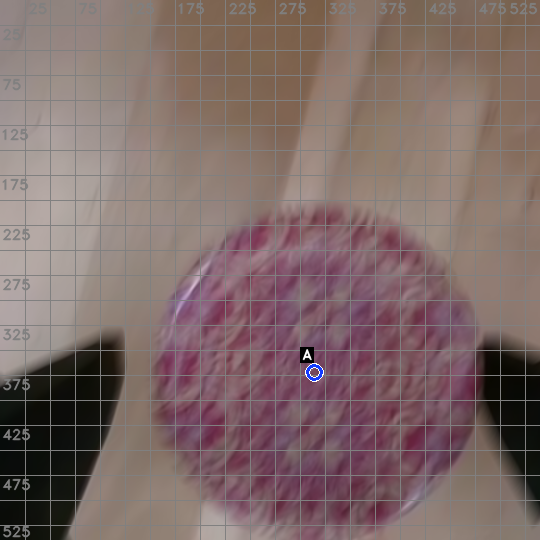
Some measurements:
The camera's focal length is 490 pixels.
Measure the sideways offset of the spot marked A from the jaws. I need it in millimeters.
Right: 2 millimeters.
